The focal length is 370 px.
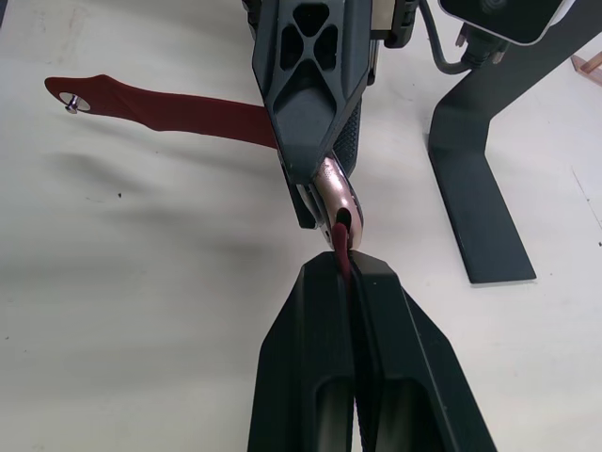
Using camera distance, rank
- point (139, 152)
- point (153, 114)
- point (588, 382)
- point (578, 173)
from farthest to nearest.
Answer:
point (578, 173) > point (588, 382) > point (139, 152) > point (153, 114)

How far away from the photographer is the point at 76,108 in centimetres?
14.1

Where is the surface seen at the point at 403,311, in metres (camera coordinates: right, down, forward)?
(0.019, 0.016, 0.068)

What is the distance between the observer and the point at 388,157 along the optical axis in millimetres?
235

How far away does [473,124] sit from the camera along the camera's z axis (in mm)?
259

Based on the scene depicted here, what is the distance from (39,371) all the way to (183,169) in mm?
95

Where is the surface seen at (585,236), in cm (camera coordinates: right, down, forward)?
(22.0, 1.0, 28.4)

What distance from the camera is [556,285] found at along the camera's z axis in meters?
0.244

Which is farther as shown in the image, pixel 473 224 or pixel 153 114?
pixel 473 224

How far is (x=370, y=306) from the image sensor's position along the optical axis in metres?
0.068

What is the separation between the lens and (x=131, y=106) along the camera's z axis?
0.129 meters

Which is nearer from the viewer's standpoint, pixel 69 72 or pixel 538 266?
pixel 69 72

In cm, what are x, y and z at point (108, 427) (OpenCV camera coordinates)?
(-6.4, 6.8, 12.2)

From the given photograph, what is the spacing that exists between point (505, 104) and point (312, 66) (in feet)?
0.709

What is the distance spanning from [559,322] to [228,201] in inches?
8.49

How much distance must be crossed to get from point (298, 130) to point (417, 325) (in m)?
0.049

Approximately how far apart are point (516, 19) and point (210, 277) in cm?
15.7

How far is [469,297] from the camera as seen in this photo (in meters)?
0.210

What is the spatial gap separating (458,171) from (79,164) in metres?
0.224

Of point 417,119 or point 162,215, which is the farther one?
point 417,119

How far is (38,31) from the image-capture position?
0.173 metres

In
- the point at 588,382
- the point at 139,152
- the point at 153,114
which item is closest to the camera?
the point at 153,114

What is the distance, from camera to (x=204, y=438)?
0.131 m
